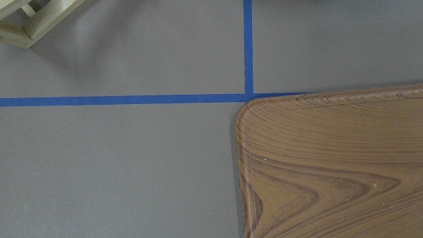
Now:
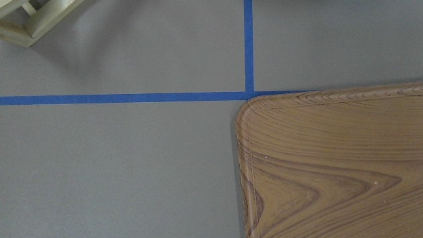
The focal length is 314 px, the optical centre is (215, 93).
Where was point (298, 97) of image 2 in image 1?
[297, 99]
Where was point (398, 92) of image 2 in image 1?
[397, 95]
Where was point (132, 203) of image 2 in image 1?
[131, 205]
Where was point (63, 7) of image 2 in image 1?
[62, 8]
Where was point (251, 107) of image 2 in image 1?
[250, 109]
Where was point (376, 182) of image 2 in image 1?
[375, 185]
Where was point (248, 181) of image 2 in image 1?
[247, 183]
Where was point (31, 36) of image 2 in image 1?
[30, 38]
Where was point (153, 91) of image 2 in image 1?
[153, 93]
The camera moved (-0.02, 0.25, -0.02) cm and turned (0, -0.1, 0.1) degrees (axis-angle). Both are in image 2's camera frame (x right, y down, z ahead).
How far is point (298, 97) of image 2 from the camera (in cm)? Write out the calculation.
In image 1: (297, 99)
Lens distortion: small
Corrected for the turn = (297, 99) rotated by (0, 0.1, -0.1) degrees = (298, 99)
Shift in y = 99 - 97 = 2 px, too small to triangulate
Depth by eye ~ 36.7 cm
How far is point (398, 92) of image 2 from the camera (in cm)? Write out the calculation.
In image 1: (397, 95)
Lens distortion: small
Corrected for the turn = (397, 95) rotated by (0, 0.1, -0.1) degrees = (398, 95)
Shift in y = 95 - 92 = 3 px, too small to triangulate
Depth by eye ~ 36.8 cm
